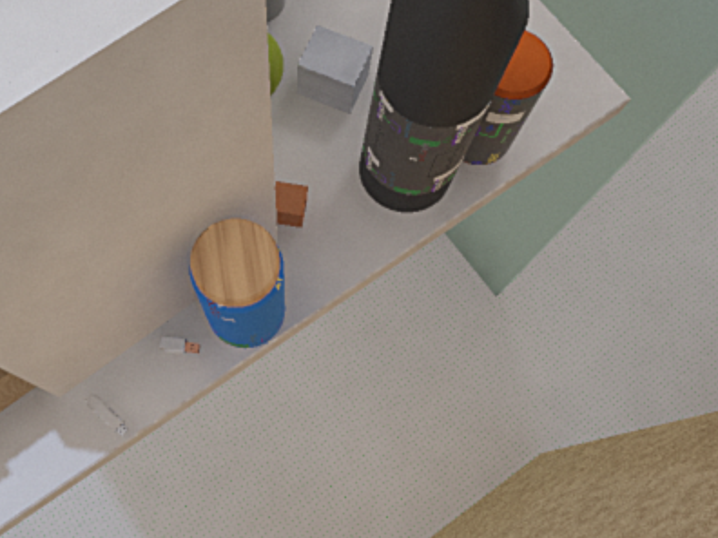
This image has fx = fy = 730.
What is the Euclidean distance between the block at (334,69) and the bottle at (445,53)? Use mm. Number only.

228

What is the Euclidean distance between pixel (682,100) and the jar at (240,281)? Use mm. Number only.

646

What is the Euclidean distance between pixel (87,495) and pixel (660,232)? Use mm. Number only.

1403

